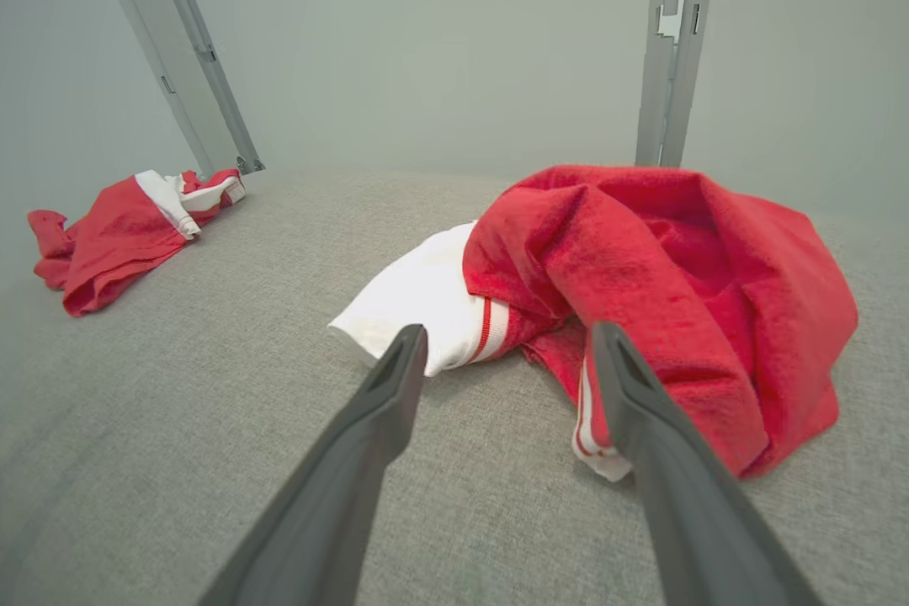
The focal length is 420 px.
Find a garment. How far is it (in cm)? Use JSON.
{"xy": [655, 269], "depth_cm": 15.2}
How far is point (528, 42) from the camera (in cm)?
64.1
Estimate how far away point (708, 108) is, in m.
0.601
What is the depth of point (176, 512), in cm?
18.9
